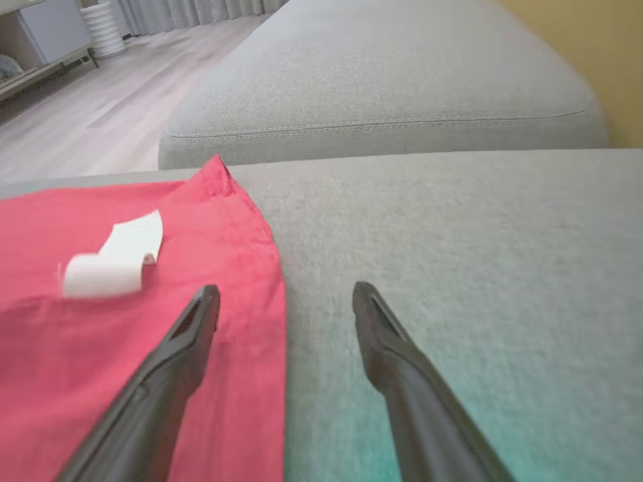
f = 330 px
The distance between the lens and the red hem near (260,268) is 4.9 inches.
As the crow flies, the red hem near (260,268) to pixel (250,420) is 2.1 inches.
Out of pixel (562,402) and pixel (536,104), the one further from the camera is pixel (536,104).
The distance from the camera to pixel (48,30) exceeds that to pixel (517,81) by 62.0 inches.
